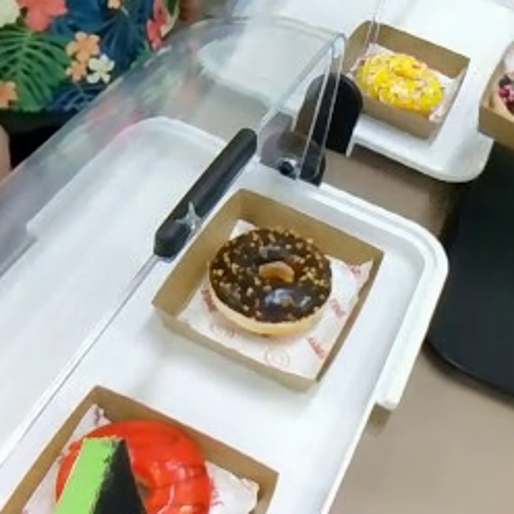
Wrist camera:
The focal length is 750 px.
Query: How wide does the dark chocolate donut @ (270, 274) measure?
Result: Maybe 91 mm.
